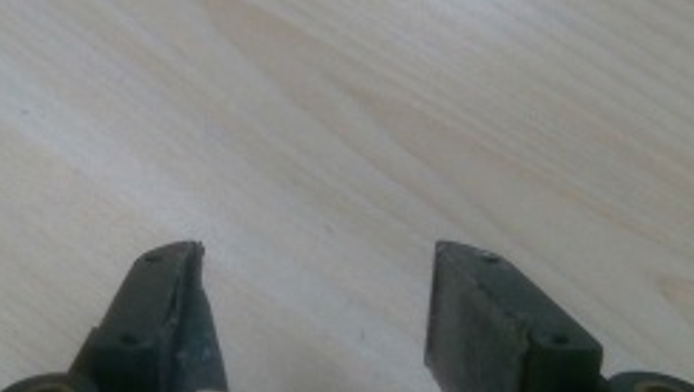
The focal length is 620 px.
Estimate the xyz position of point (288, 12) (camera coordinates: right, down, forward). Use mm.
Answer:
(-17, -51, 177)

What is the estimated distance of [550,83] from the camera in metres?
0.19

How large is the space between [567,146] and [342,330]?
8.2 cm

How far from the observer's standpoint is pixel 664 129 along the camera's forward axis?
0.19 meters

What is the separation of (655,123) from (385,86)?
0.255 ft

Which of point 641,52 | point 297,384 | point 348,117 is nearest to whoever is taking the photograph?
point 297,384

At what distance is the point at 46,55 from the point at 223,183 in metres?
0.06

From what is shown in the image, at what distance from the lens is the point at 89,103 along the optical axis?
155 mm

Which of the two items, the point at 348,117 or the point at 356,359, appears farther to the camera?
the point at 348,117

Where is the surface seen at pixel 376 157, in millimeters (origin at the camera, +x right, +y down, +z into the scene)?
(7, -10, 167)

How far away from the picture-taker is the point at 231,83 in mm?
166

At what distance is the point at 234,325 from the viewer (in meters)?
0.14

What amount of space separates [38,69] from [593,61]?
0.15 m

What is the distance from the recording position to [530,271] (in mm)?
165

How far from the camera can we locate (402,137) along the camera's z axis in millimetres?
171

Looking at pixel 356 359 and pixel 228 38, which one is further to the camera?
pixel 228 38

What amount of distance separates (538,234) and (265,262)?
72mm

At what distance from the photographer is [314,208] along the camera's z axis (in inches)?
6.21

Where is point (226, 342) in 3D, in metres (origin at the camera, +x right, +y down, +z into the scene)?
(-0.028, 0.034, 0.141)

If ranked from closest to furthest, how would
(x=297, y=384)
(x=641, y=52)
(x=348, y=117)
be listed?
1. (x=297, y=384)
2. (x=348, y=117)
3. (x=641, y=52)

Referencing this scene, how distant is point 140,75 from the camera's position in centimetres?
16.1

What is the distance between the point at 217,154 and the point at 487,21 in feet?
0.29

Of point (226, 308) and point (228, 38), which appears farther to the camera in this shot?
point (228, 38)
